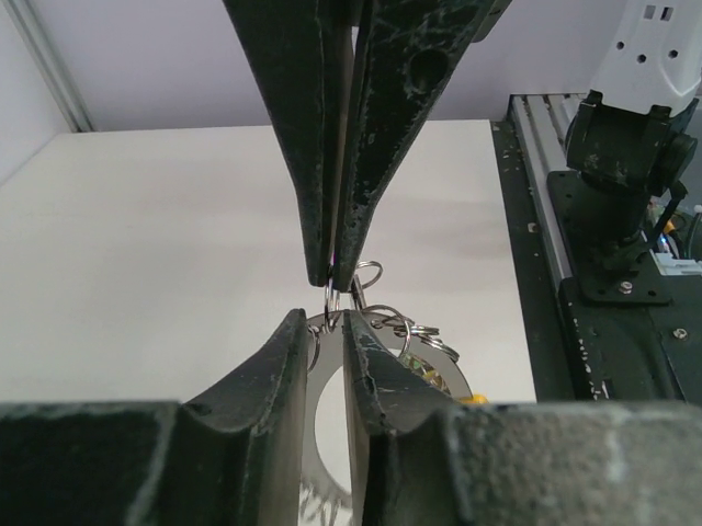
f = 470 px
Question: Which is nearer in depth, the spot at (372,256) or the spot at (698,390)?
(1) the spot at (372,256)
(2) the spot at (698,390)
Answer: 2

Question: Checking: how far is the spot at (343,136) from my camera right now?
(1) 0.055 meters
(2) 0.014 meters
(3) 0.108 meters
(4) 0.028 meters
Answer: 3

Question: Determine whether the spot at (680,23) is positioned at a distance of less than 0.2 meters from the camera.
(1) Yes
(2) No
Answer: 2

